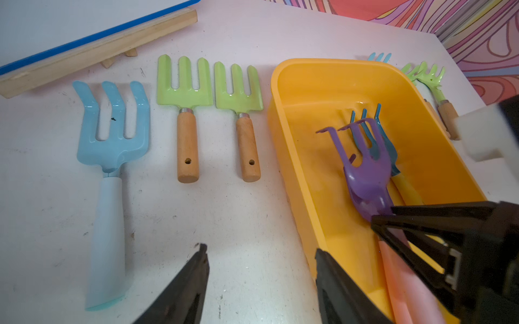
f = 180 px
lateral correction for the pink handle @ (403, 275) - 16 centimetres right
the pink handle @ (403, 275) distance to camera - 20 centimetres
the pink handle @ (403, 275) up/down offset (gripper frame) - 11 centimetres down
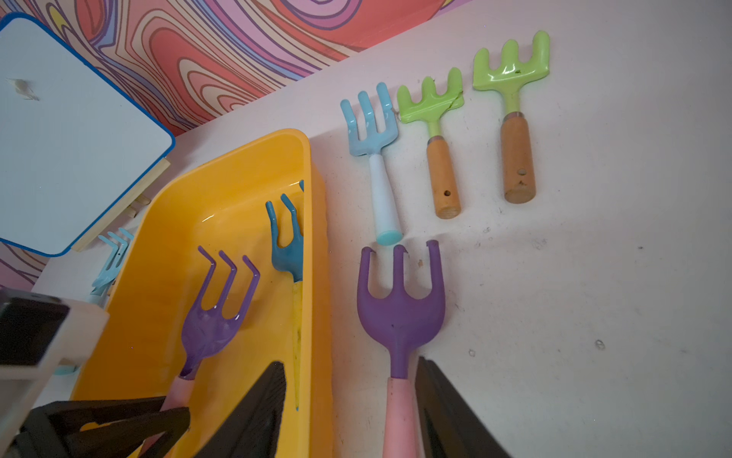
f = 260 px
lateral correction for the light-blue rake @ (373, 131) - 2 centimetres right
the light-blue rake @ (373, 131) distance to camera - 33 centimetres
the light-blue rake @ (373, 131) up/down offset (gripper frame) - 4 centimetres up
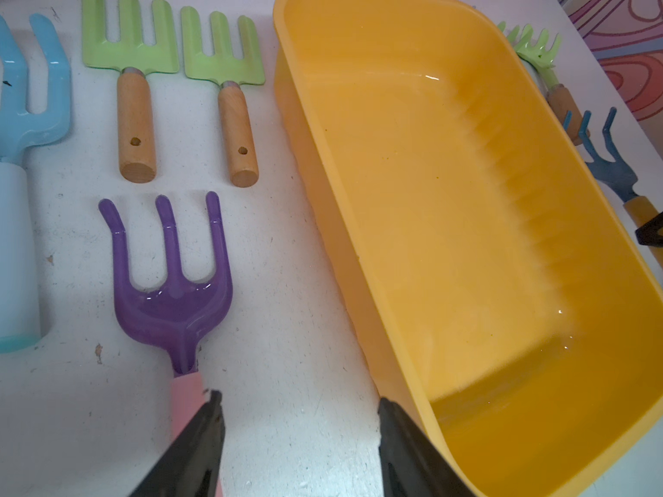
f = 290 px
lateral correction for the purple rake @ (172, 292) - 8 centimetres left
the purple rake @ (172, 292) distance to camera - 18 centimetres
